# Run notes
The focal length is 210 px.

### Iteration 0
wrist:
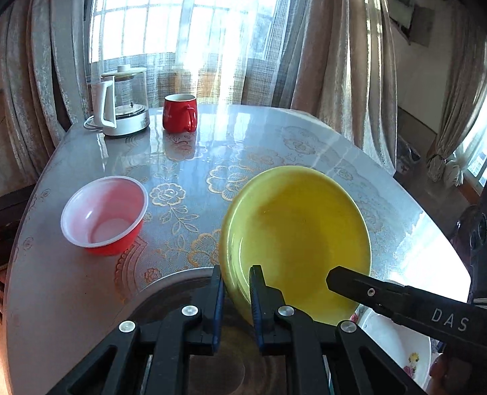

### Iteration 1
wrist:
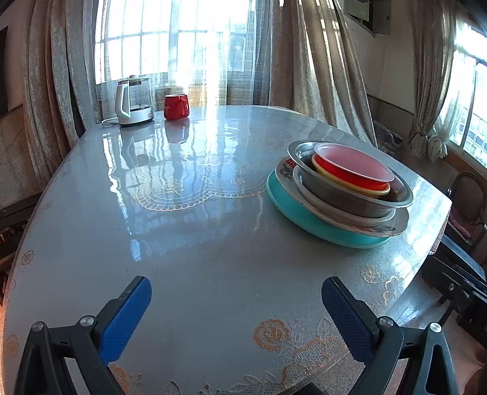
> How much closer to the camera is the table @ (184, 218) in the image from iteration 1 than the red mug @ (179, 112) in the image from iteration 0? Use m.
0.207 metres.
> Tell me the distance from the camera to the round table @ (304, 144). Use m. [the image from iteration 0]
Approximately 0.558 metres.
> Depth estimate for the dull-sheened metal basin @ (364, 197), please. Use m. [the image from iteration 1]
Approximately 0.176 metres.
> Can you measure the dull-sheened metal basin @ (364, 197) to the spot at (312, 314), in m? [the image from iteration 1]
Approximately 0.119 metres.
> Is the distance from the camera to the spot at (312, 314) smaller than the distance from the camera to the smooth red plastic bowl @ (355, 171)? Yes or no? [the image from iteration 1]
Yes.
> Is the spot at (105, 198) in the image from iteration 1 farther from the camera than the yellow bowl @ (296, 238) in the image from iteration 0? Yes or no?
Yes.
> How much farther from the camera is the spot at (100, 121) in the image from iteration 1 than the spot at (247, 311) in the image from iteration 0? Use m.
0.759 metres.
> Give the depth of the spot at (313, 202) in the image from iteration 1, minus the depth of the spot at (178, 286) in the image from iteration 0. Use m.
0.063 metres.
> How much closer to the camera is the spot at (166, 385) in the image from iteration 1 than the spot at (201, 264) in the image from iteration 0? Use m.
0.144 metres.
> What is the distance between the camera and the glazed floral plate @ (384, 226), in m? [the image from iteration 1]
Approximately 0.187 metres.
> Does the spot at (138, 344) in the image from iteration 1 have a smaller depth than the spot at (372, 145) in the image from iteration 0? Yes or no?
Yes.
